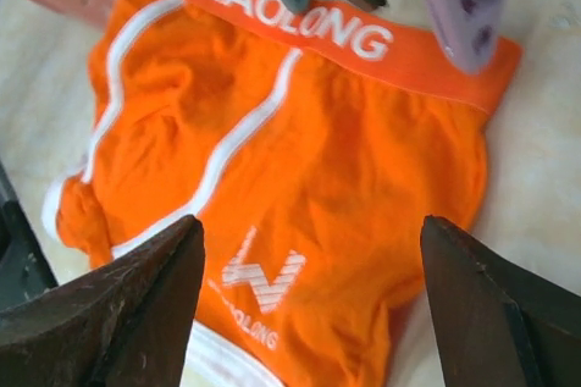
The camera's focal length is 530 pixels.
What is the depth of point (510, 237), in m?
0.18
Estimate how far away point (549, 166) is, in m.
0.18
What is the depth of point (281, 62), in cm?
27.7
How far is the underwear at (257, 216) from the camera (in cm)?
25.2
